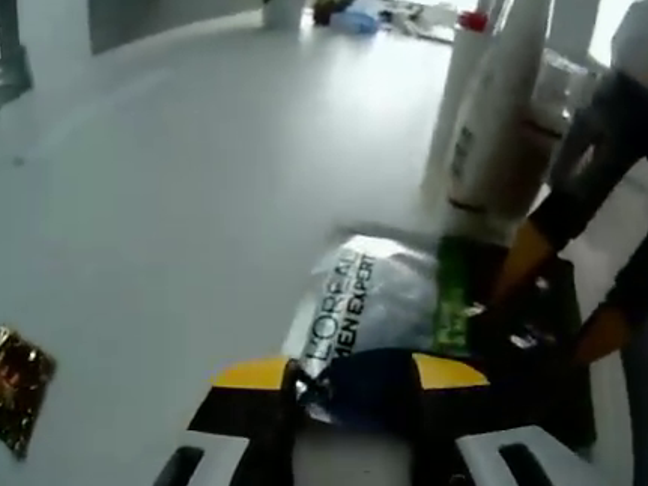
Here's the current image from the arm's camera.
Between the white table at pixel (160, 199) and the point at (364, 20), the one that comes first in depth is the white table at pixel (160, 199).
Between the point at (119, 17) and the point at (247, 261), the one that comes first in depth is the point at (247, 261).
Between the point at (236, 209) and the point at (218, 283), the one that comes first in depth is the point at (218, 283).
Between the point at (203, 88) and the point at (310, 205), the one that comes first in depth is the point at (310, 205).
